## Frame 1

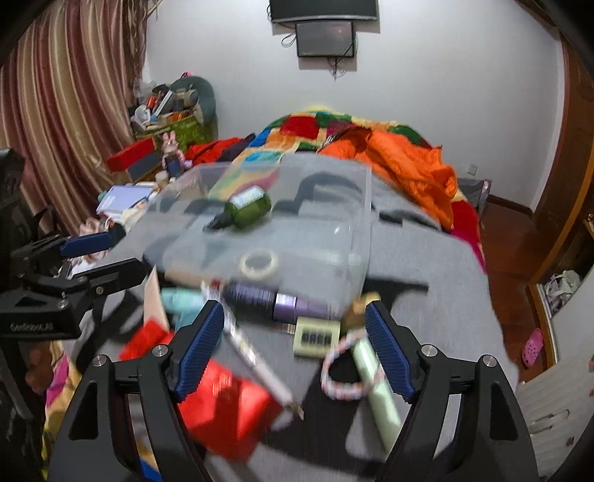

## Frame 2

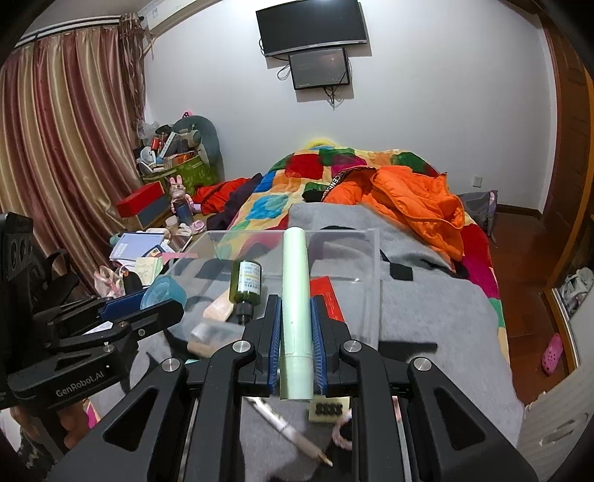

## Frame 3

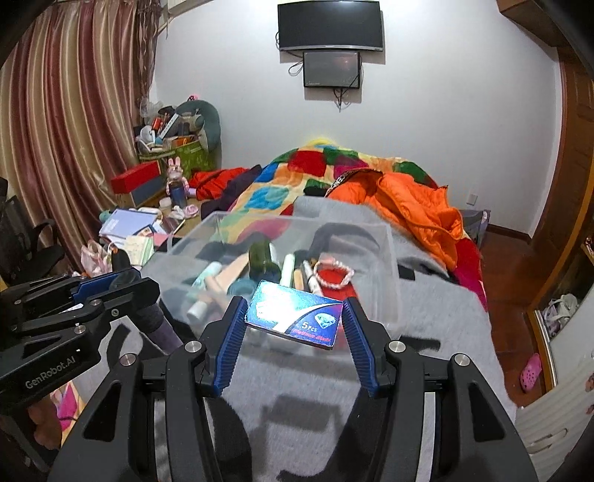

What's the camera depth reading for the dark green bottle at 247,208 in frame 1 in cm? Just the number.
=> 27.9
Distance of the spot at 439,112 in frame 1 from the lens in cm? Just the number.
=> 120.8
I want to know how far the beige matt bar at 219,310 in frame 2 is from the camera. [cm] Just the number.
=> 28.0
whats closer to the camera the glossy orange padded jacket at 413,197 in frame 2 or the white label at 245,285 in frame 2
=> white label
